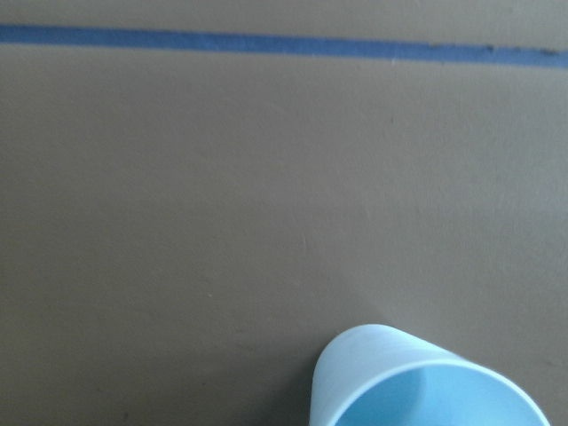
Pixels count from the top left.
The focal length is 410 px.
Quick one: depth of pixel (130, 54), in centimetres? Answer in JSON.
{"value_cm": 20.8}

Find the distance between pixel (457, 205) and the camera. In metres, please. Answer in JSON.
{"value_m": 0.211}

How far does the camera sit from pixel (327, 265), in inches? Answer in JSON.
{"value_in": 8.2}

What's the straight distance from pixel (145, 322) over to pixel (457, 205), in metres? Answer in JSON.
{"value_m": 0.167}

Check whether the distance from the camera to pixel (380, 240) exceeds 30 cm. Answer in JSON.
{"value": false}

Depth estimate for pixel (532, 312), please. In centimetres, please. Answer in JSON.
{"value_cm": 21.0}

